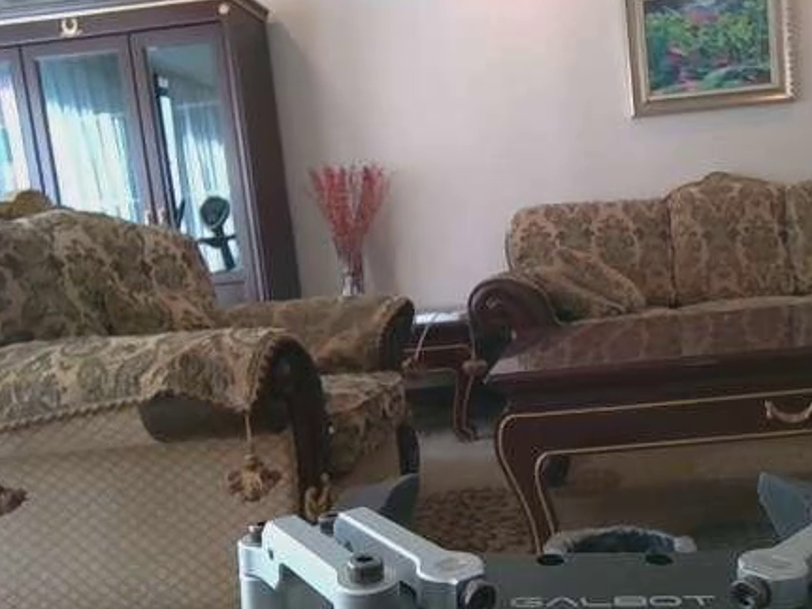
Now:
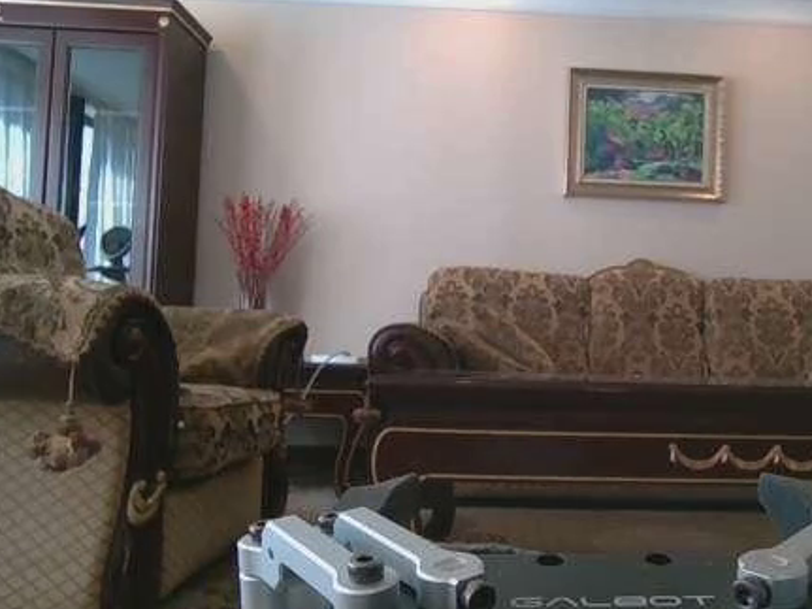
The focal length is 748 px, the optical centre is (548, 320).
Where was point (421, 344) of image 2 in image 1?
[515, 295]
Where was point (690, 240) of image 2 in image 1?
[765, 144]
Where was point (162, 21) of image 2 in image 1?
[222, 8]
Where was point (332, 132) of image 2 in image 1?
[397, 87]
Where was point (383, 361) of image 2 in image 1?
[482, 315]
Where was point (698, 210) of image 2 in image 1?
[770, 112]
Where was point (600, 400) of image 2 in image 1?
[697, 371]
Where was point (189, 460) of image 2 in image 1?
[343, 457]
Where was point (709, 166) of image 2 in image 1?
[778, 64]
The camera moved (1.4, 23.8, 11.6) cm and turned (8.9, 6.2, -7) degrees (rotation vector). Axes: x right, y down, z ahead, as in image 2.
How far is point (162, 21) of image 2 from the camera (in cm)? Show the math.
In image 1: (222, 8)
Lens distortion: small
With the camera's turn undone = (222, 8) rotated by (-8.9, -6.2, 7) degrees = (177, 84)
Shift in y = 84 − 21 = 63 px
Pixels from centre = 84 − 320 = -236 px
Depth = (focal length × move down − pixels from centre × move ahead) ÷ shift = (748 × 23.8 − (-236) × 11.6) ÷ 63 = (17802.4 − (-2737.6)) ÷ 63 = 20540 ÷ 63 = 326.0 cm
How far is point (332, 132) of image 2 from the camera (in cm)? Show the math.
In image 1: (397, 87)
Lens distortion: small
With the camera's turn undone = (397, 87) rotated by (-8.9, -6.2, 7) degrees = (341, 184)
Shift in y = 184 − 132 = 52 px
Pixels from centre = 184 − 320 = -136 px
Depth = (focal length × move down − pixels from centre × move ahead) ÷ shift = (748 × 23.8 − (-136) × 11.6) ÷ 52 = (17802.4 − (-1577.6)) ÷ 52 = 19380 ÷ 52 = 372.7 cm
